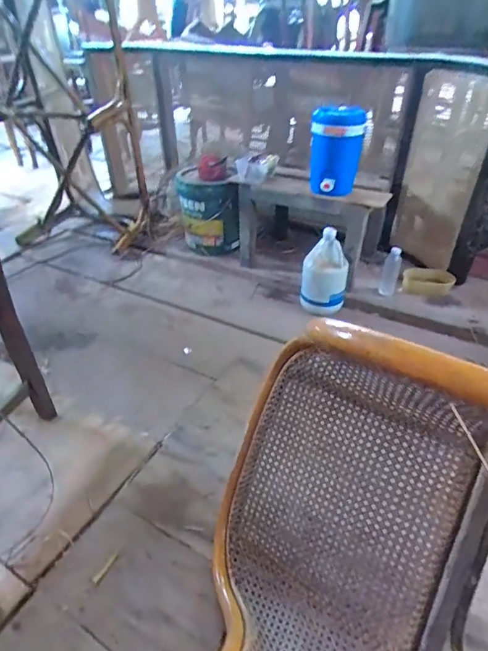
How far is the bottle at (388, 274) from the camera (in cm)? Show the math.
Endpoints: (396, 246), (384, 296)
True size ≈ 19.0 cm
Apparent size = √((396 − 384)² + (296 − 246)²) = 51 px
Focal length ≈ 420 px
Depth = focal length × true size / apparent size = 420 × 19.0 / 51 = 156.5 cm
